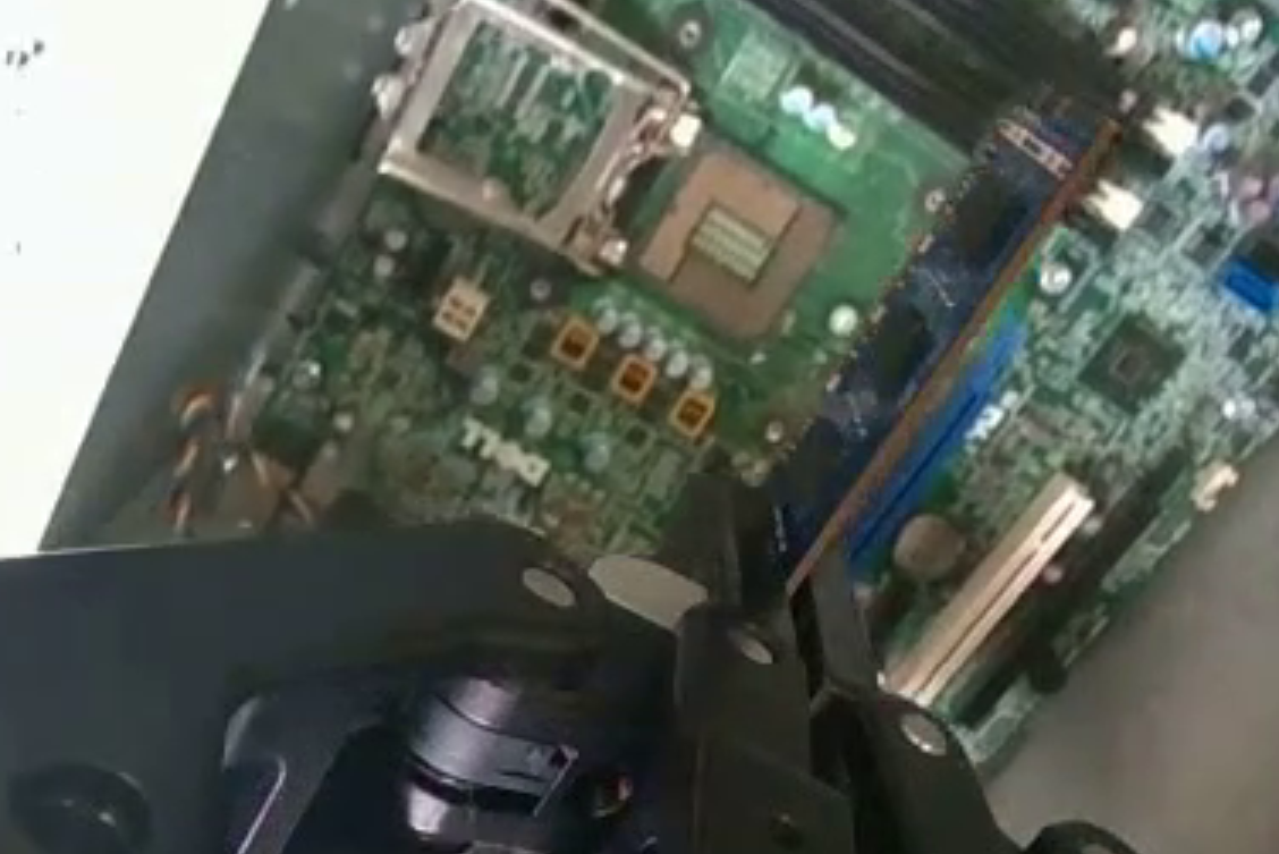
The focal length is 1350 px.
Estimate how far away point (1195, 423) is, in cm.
37.7
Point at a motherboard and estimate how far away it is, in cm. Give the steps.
Position in the image: (838, 151)
Edges: (399, 41), (1208, 512)
Size in pixels = √((1208 - 399)² + (512 - 41)²) = 936 px
Physical size ≈ 25.0 cm
Distance from the camera = focal length · physical size / size in pixels = 1350 · 25.0 / 936 = 36.1 cm
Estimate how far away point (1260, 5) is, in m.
0.328
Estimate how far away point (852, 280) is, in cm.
35.9
